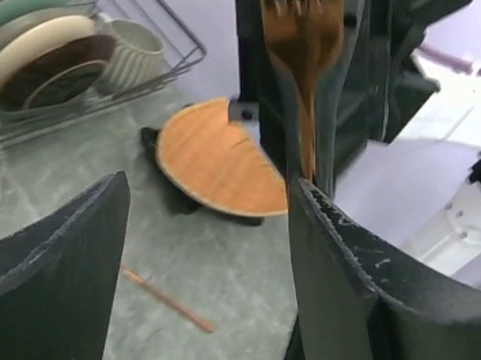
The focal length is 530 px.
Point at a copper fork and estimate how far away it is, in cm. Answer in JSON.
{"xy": [302, 25], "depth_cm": 20.9}
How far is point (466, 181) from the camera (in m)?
0.552
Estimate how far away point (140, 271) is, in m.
0.630
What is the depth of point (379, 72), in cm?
25.6
